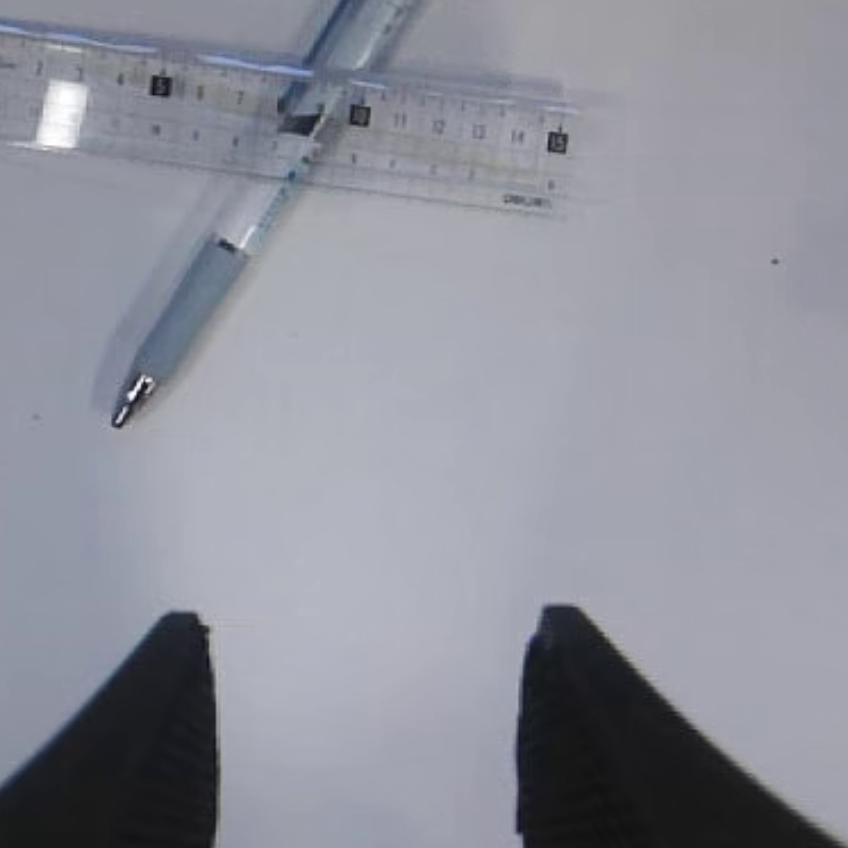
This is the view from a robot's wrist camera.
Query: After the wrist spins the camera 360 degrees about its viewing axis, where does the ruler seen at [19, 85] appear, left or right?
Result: Left
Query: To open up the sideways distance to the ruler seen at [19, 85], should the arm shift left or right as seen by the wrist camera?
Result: Right
